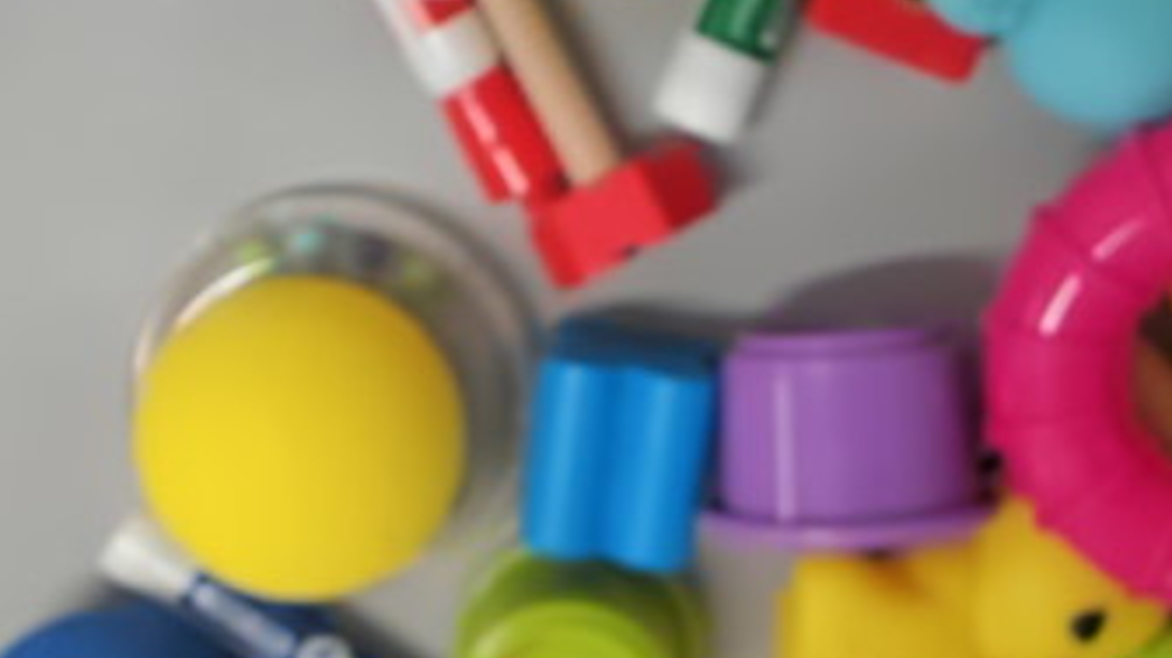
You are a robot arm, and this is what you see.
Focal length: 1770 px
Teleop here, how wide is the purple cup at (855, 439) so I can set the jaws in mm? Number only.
49
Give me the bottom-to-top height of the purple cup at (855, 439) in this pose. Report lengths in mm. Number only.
53
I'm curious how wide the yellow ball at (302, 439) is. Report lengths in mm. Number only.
60
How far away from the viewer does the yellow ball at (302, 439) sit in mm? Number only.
321
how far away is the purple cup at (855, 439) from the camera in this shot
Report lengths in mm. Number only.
330
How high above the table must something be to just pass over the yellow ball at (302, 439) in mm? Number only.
61
